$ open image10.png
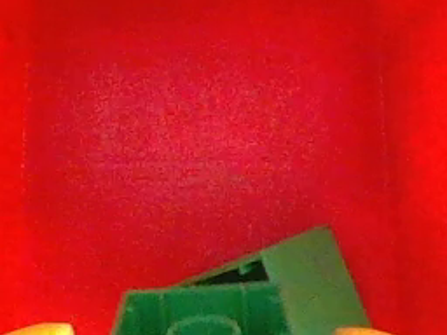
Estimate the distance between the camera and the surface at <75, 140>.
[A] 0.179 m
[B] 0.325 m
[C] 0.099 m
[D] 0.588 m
A
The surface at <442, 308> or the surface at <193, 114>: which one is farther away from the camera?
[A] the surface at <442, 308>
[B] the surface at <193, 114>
B
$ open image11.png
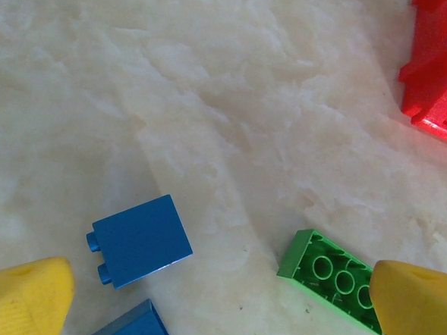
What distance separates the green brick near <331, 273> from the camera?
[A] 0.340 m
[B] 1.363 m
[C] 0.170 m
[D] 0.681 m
C
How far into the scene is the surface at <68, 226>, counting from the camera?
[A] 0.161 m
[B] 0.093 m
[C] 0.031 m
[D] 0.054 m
A
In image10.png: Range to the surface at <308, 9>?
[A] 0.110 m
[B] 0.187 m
B
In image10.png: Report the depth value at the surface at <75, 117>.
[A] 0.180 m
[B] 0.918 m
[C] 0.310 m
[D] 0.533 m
A
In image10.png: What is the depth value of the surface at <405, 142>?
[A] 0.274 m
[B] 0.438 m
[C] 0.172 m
C
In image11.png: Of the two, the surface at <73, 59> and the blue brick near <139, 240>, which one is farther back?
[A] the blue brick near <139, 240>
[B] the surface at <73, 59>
B
